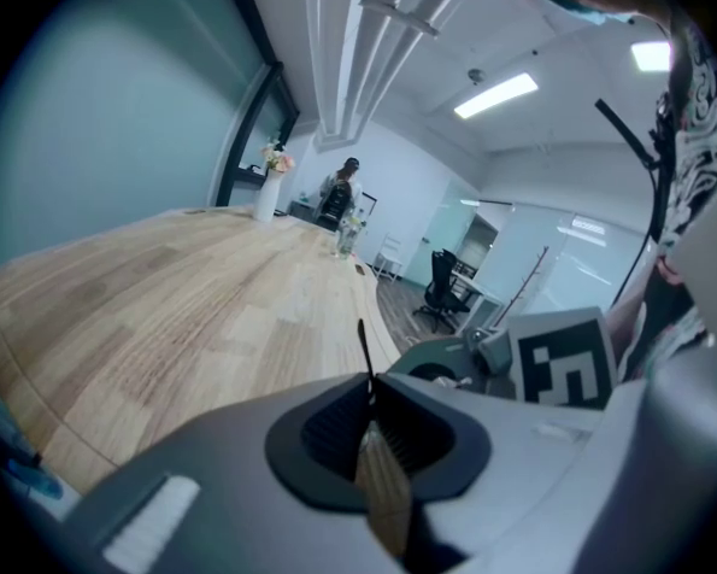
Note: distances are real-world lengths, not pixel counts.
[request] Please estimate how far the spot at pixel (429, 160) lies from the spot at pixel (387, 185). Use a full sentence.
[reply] The distance separating the spot at pixel (429, 160) and the spot at pixel (387, 185) is roughly 1.09 metres.
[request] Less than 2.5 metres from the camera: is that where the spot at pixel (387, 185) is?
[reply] nope
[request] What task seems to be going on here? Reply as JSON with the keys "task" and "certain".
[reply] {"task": "holding a thin tool with a wooden-looking part in the gripper beside a wooden table; what it will be used for isn't clear", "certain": false}
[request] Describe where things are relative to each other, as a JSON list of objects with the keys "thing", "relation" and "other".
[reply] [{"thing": "white vase", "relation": "on", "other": "wooden table"}, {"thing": "pink flowers", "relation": "in", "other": "white vase"}, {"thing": "clear glass container", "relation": "on", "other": "wooden table"}, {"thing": "black office chair", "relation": "next to", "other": "white desk"}]
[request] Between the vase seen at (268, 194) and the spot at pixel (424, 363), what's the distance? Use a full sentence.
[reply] The distance from the vase seen at (268, 194) to the spot at pixel (424, 363) is 0.92 metres.
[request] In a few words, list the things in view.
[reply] wooden table, white vase, flowers, clear glass container, person, office chairs, white chair, desk, ceiling lights, black-and-white marker, gripper
